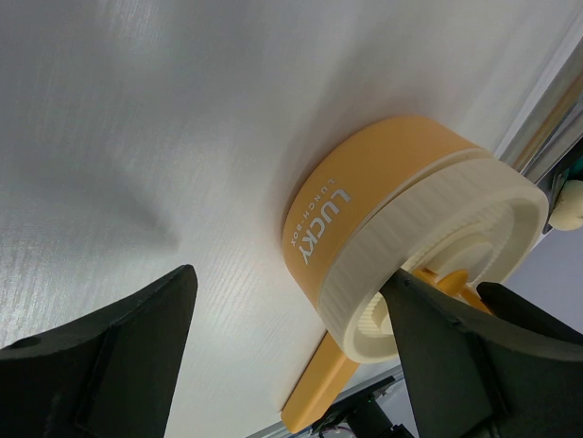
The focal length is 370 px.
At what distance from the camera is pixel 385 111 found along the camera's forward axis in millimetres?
177

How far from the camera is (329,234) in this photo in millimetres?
157

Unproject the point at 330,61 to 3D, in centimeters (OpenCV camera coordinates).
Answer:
(1.5, -5.9, 14.0)

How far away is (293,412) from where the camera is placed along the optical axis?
393mm

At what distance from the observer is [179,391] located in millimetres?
244

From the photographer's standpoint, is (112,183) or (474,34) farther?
(474,34)

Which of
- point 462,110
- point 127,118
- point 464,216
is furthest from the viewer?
point 462,110

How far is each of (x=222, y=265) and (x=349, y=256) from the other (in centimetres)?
6.8

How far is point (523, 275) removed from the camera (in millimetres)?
721

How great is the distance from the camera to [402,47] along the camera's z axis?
0.510 ft

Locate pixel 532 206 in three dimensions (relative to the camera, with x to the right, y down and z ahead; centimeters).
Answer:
(10.5, -0.5, 15.8)

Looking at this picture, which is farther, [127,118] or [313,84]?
[313,84]

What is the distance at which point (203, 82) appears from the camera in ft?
0.387

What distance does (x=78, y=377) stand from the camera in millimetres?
67

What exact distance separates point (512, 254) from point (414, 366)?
0.383 ft

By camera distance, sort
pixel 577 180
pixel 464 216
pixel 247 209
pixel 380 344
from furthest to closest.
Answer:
pixel 577 180, pixel 380 344, pixel 247 209, pixel 464 216

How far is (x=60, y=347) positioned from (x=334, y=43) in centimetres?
12.6

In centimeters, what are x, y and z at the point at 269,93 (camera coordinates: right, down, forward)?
(-0.8, -4.5, 13.4)

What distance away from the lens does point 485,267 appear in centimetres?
18.9

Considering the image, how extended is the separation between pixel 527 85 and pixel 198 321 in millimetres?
254

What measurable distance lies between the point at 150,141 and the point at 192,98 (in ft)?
0.064

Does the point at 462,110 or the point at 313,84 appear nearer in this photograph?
the point at 313,84

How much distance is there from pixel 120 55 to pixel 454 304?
0.114 m
